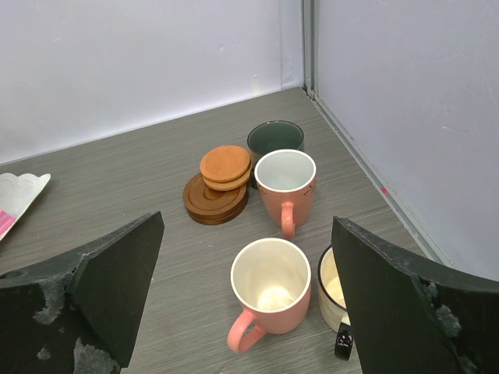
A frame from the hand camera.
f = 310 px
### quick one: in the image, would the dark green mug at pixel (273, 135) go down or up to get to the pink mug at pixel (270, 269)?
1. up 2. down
2. down

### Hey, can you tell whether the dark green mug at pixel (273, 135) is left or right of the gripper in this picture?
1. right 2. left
1. right

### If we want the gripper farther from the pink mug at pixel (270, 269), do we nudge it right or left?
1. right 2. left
2. left

